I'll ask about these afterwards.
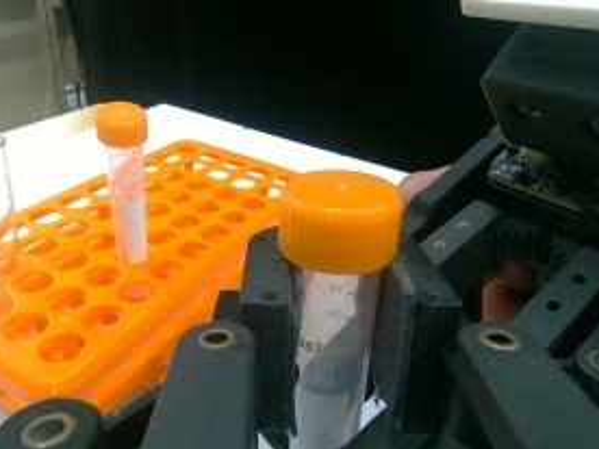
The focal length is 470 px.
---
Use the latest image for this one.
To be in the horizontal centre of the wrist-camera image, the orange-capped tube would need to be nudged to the right.
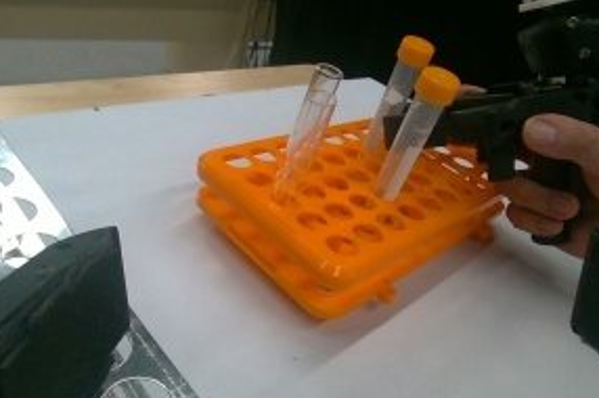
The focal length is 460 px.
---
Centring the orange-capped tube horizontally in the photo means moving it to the left.
